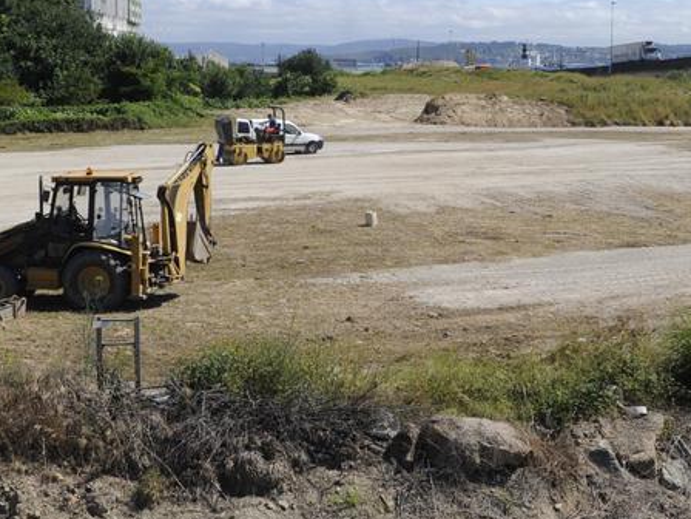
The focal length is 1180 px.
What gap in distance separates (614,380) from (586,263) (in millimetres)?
9777

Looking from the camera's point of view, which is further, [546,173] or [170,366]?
[546,173]

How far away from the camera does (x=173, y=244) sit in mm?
19268

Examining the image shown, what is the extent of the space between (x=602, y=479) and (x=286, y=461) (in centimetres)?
313

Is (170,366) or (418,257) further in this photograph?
(418,257)

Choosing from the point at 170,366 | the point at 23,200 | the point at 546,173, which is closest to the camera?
the point at 170,366

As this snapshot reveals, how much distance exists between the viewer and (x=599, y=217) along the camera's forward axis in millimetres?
29185

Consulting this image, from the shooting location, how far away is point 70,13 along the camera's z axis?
74521 mm

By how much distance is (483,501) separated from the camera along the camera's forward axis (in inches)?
443

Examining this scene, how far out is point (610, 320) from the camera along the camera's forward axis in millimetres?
17660

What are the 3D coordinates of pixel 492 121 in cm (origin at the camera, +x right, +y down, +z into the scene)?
(795, -744, 6268)

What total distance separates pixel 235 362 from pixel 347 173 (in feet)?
88.5

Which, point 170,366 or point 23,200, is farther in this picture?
point 23,200

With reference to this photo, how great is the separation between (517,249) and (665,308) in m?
6.17

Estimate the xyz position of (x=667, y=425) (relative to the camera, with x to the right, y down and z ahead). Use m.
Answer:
(3.44, 1.76, 12.56)

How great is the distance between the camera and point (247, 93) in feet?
245

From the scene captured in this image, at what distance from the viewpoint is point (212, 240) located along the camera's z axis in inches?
934

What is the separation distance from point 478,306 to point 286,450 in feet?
25.4

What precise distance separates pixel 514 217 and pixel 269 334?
1365cm

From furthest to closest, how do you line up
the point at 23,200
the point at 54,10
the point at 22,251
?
the point at 54,10 > the point at 23,200 > the point at 22,251

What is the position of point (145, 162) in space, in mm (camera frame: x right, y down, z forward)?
(-7159, -3496, 42518)

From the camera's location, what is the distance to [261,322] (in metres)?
17.7

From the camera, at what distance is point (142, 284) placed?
17956mm
